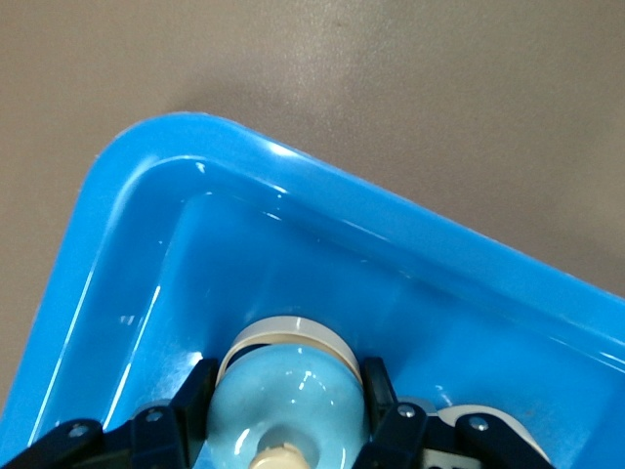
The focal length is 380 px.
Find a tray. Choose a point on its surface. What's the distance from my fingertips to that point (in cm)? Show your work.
Where the fingertips would meet: at (289, 373), depth ≈ 16.4 cm
Tray: at (207, 230), depth ≈ 14.6 cm
Ahead = object depth − fingertip depth = 14.6 − 16.4 = -1.8 cm
Right of the fingertips ≈ -3.1 cm
Down from the fingertips ≈ -6.2 cm
Total distance = √(ahead² + right² + down²) = √((-1.8)² + (-3.1)² + (-6.2)²) = 7.2 cm
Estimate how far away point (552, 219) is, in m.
0.15
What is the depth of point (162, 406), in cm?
11.6
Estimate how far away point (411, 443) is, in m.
0.10
